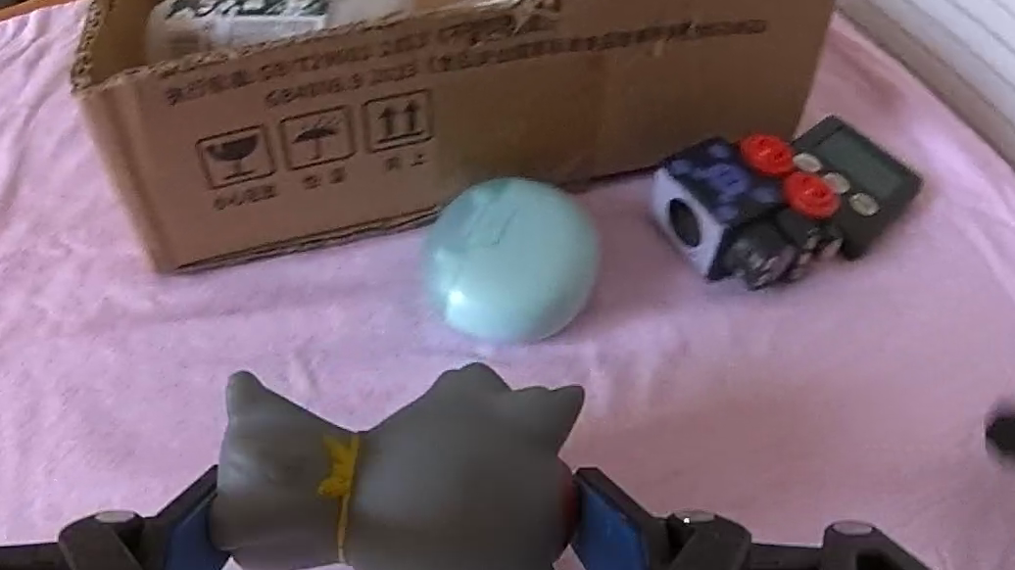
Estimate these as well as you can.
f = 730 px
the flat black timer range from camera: 242 mm
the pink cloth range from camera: 221 mm
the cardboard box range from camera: 213 mm
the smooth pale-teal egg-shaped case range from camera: 202 mm
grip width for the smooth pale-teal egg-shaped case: 51 mm
